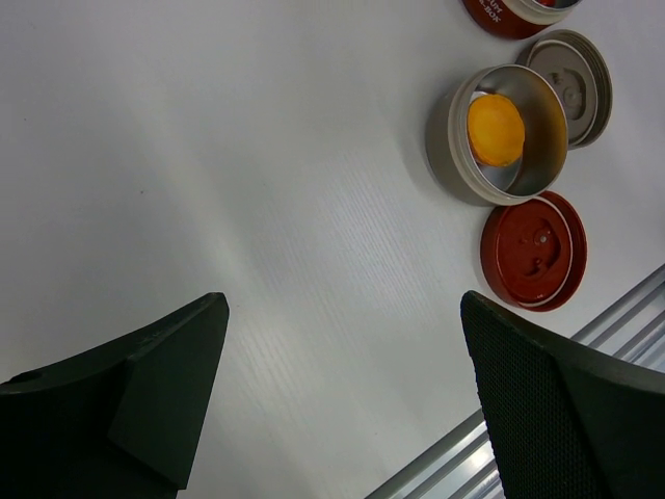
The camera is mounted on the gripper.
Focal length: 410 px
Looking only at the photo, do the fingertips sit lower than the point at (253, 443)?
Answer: no
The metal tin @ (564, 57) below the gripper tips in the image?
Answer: no
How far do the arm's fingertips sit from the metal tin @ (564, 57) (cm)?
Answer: roughly 40 cm
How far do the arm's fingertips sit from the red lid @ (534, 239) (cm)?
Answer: roughly 31 cm
